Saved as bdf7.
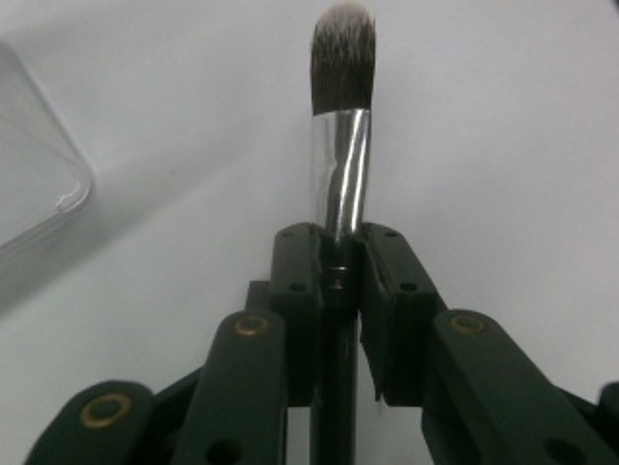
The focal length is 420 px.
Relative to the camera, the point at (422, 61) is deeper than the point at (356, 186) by 6.1 cm.
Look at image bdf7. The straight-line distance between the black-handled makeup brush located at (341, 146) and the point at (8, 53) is 11.1 cm.
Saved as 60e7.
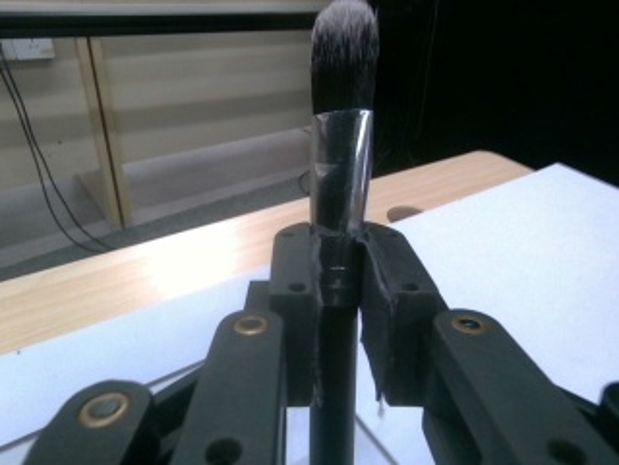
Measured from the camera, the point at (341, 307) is 8.9 cm away.
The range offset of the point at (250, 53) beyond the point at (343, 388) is 133.0 cm.
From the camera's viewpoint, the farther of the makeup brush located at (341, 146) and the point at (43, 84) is the point at (43, 84).
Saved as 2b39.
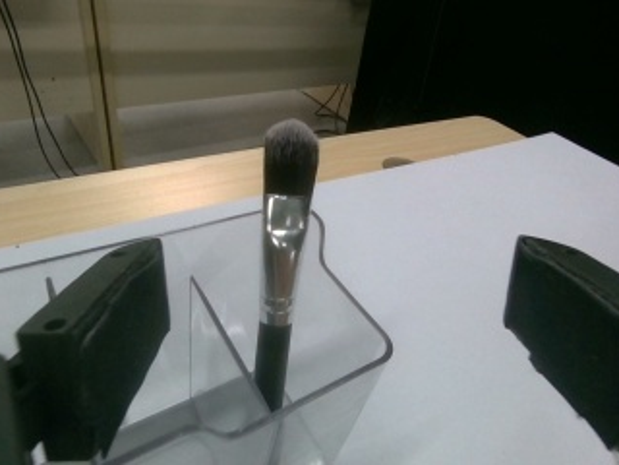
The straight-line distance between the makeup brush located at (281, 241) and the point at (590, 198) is 41.0 cm.
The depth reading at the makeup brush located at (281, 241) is 14.2 cm.
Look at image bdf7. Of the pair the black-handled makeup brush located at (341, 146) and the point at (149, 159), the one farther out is the point at (149, 159).
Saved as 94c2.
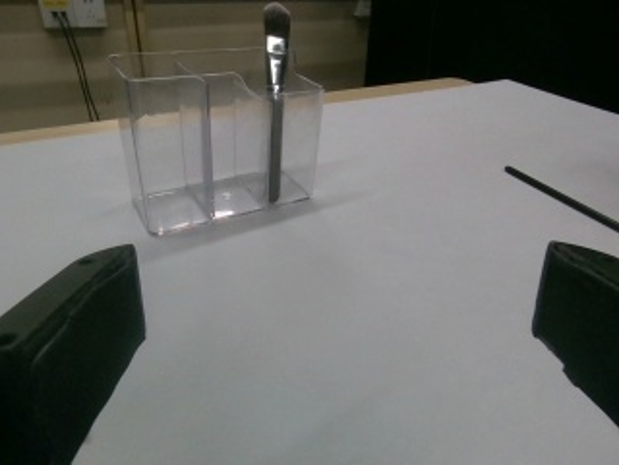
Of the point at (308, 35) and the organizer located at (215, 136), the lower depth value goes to the organizer located at (215, 136).
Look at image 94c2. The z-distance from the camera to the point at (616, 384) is 7.4 cm.
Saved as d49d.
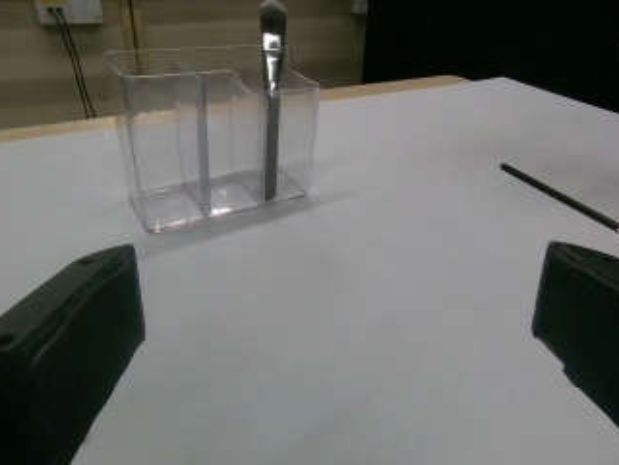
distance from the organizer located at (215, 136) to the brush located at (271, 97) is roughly 4.3 cm
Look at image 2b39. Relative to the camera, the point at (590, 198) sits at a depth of 42.7 cm.
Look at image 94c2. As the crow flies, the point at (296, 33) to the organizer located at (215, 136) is 159.7 cm.
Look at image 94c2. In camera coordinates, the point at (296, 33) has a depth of 167.3 cm.
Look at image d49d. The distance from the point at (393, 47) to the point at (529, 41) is 45.1 cm.
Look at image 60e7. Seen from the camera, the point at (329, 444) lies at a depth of 9.0 cm.
